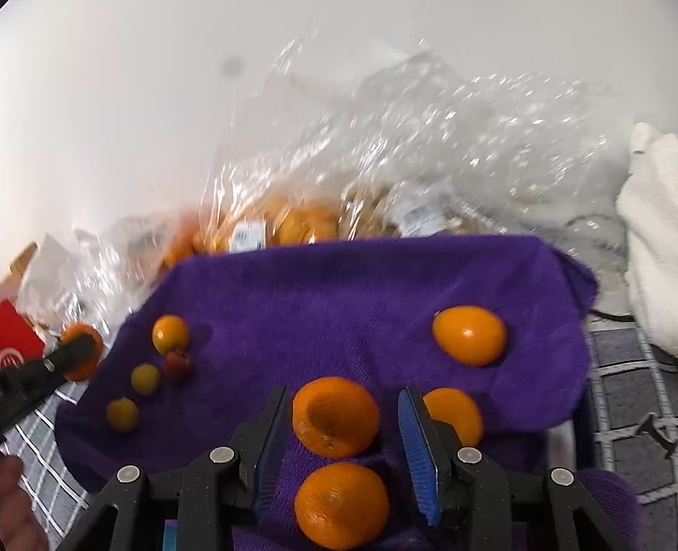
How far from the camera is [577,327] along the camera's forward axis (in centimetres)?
12.6

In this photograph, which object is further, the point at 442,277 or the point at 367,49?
the point at 367,49

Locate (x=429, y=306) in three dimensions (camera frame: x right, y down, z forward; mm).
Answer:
(59, 20, 204)

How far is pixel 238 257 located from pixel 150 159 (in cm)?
30.2

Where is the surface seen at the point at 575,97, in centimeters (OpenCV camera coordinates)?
(20.5, -16.7, 19.2)

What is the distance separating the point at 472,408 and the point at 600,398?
8.4 centimetres

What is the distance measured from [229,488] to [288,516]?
0.281ft

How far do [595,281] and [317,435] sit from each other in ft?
0.639

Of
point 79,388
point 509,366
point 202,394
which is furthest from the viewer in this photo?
point 79,388

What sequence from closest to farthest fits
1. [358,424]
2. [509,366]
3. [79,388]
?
[358,424]
[509,366]
[79,388]

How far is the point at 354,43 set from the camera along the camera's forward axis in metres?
0.275

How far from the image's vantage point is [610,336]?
0.471ft

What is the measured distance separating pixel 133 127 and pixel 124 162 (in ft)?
0.232

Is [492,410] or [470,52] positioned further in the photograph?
[470,52]

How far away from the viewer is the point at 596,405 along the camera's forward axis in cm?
11.9

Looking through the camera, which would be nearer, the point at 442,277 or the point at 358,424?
the point at 358,424

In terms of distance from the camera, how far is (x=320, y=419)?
0.420 feet

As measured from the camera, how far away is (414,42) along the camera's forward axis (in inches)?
10.28

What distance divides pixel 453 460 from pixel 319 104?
333 mm

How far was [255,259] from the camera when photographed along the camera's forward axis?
0.871ft

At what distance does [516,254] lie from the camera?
18.5cm

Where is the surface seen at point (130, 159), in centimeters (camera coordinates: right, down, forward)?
(-33.9, -20.1, 41.7)

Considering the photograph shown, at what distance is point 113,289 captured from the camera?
12.58 inches
